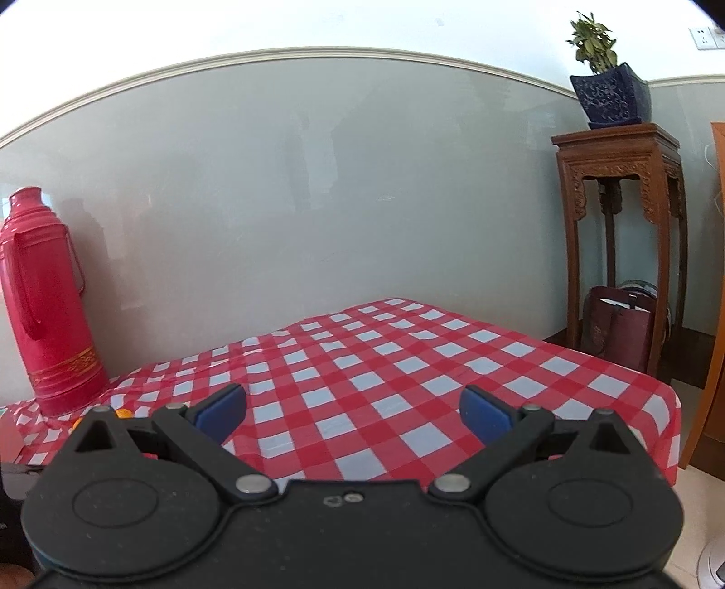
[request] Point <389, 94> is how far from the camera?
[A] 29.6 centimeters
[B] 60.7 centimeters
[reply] [B]
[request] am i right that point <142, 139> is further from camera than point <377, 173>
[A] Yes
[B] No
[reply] [B]
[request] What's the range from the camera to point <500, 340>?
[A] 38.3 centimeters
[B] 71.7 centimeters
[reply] [A]
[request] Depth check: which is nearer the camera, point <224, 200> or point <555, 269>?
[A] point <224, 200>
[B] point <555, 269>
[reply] [A]
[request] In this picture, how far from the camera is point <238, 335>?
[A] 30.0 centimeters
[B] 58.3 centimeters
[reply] [B]
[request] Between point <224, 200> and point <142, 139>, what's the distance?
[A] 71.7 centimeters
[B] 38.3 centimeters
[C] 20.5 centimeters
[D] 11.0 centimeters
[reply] [C]
